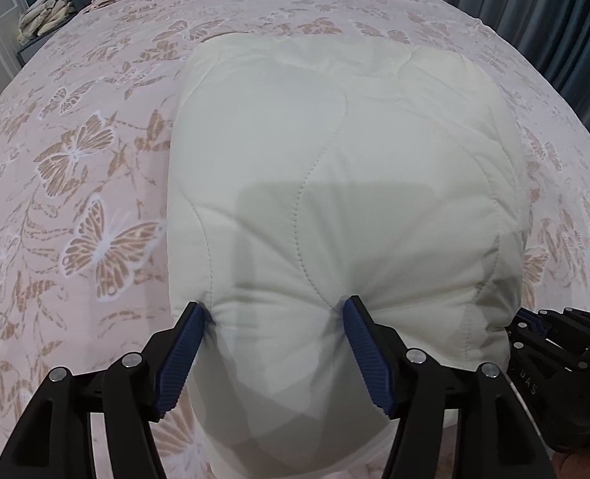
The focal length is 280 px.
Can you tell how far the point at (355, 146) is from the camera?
It's about 12.6 cm away.

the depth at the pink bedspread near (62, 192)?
Roughly 22.2 cm.

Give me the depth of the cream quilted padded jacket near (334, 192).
Roughly 12.1 cm from the viewpoint.

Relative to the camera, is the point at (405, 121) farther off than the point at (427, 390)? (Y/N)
Y

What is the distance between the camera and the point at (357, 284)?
It's roughly 11.8 cm from the lens.

